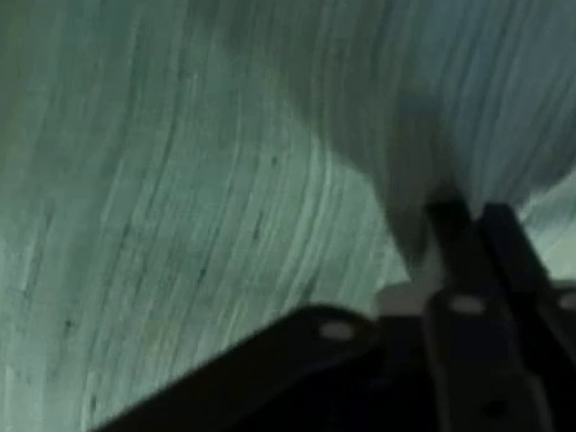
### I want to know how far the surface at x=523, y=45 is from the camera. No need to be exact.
18 centimeters

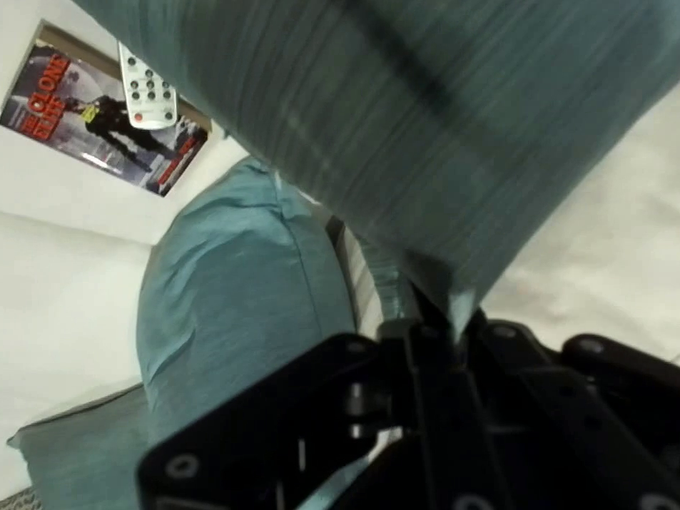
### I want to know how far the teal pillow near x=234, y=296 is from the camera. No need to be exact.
59 centimeters

